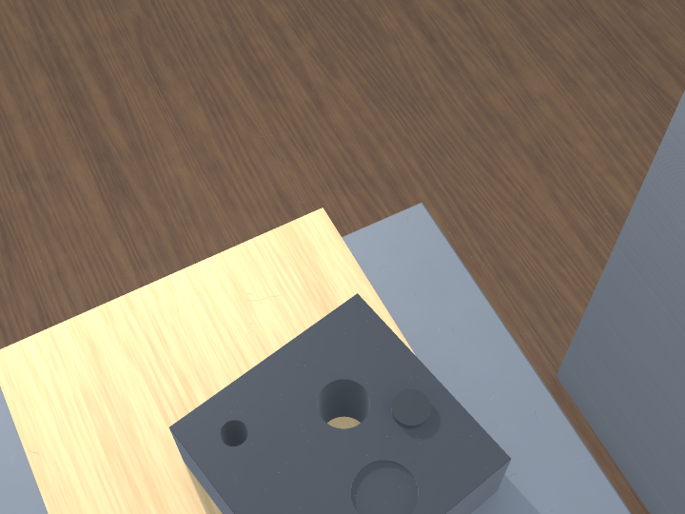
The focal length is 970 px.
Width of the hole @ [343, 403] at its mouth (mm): 40
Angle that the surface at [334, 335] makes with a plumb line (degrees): 90
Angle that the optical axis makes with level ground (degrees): 59
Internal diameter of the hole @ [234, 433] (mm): 20
